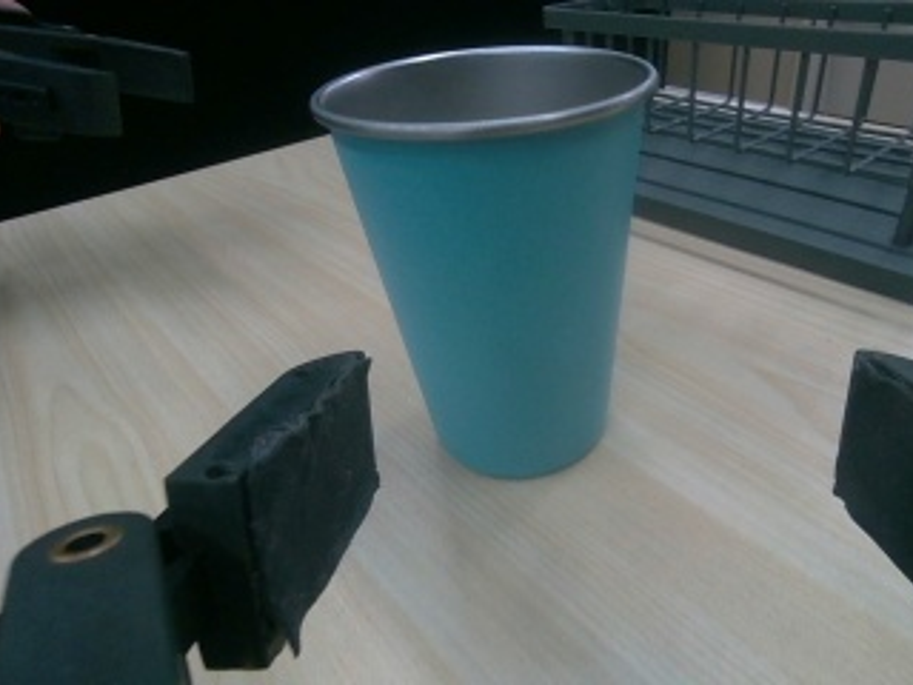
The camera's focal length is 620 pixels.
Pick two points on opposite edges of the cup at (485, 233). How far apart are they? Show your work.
Actual size: about 13.0 cm
Edges: (485, 49), (485, 472)
Size in the image = 472 - 49 = 423 px
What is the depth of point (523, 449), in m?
0.189
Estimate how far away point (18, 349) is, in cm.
27.6
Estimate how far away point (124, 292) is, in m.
0.314
